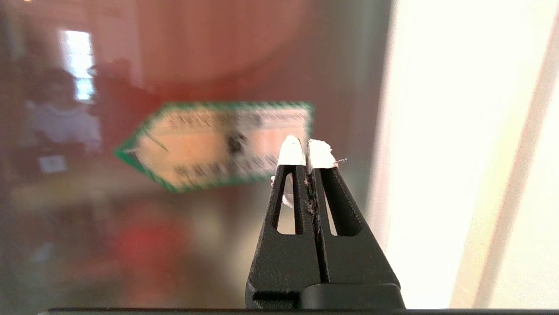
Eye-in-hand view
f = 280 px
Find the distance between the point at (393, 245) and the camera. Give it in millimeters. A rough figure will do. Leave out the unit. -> 571
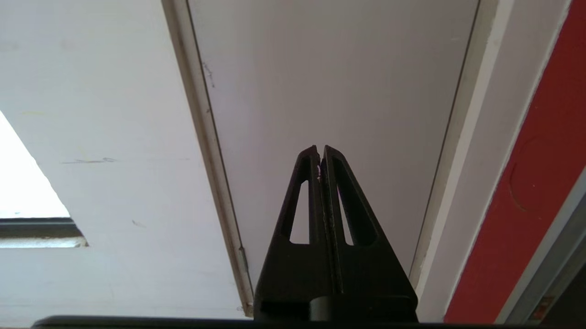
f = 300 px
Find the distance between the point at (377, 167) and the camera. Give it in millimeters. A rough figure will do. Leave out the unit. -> 706
